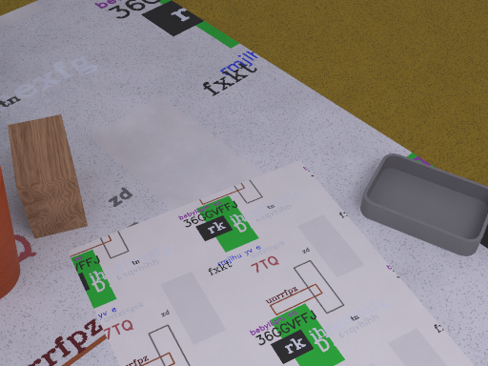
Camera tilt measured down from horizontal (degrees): 47
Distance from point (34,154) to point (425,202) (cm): 31.1
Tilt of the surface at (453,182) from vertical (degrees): 1
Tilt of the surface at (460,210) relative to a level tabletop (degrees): 0
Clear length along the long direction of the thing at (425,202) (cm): 9.0
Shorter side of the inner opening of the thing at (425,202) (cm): 5.9
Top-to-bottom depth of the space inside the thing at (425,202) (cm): 1.5
